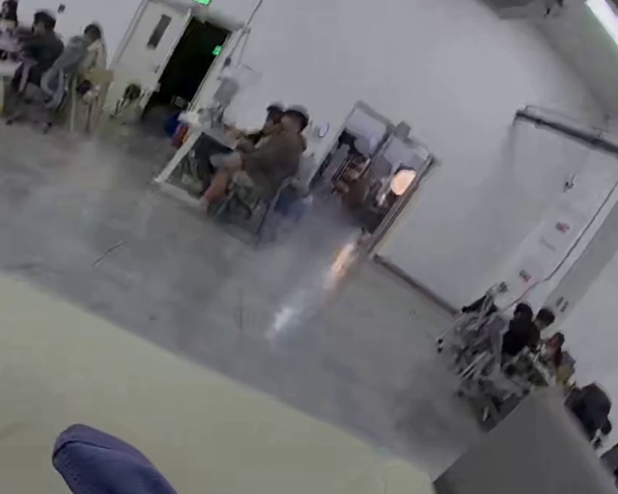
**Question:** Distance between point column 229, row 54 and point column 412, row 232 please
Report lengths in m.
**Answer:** Approx. 4.127 meters.

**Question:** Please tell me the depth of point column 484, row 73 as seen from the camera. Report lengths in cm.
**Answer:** Approx. 676.7 centimeters.

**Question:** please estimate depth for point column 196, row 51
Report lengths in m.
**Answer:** Approx. 5.996 meters.

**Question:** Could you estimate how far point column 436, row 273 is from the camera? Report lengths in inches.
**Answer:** Approx. 310.5 inches.

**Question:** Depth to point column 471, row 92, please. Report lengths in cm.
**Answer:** Approx. 686.2 centimeters.

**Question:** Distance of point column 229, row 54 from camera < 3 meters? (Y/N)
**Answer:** N.

